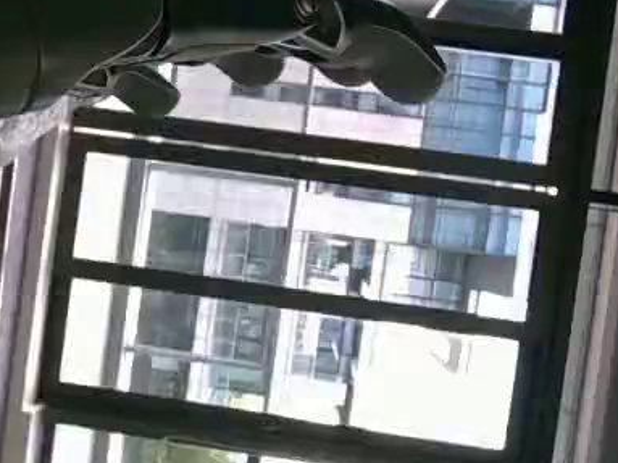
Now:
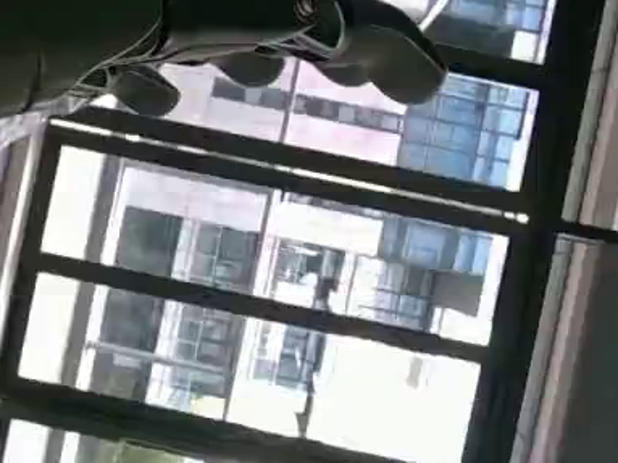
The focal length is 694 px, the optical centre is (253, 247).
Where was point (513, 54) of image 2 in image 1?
[533, 26]
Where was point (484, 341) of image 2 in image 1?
[521, 320]
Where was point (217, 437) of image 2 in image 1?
[259, 431]
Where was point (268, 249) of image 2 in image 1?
[297, 243]
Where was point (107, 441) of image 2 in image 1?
[151, 441]
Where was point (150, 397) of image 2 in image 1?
[191, 397]
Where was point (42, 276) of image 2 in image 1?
[77, 282]
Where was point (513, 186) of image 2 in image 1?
[541, 160]
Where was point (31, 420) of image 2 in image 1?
[75, 423]
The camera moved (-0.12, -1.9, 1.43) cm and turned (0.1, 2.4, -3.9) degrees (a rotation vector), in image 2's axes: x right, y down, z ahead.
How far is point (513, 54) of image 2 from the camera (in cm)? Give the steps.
Same point in image 1: (533, 26)
Lens distortion: small
Corrected for the turn = (533, 26) rotated by (-0.1, -2.4, 3.9) degrees = (514, 49)
Shift in y = 49 - 54 = -5 px, too small to triangulate
Depth ≈ 304.4 cm
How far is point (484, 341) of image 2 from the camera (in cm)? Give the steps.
Same point in image 1: (521, 320)
Lens distortion: small
Corrected for the turn = (521, 320) rotated by (-0.1, -2.4, 3.9) degrees = (483, 337)
Shift in y = 337 - 341 = -4 px, too small to triangulate
Depth ≈ 300.6 cm
